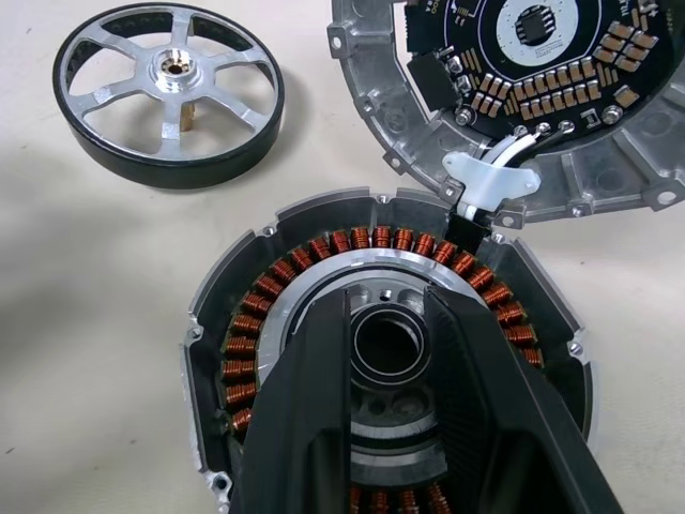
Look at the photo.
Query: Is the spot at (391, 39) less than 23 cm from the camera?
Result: yes
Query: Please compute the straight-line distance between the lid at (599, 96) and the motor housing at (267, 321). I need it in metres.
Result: around 0.092 m
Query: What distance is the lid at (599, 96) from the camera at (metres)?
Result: around 0.091 m
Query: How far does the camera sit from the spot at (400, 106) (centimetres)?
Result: around 11.2 cm
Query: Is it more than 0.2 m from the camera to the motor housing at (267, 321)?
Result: no
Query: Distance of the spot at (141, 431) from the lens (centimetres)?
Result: around 11.6 cm
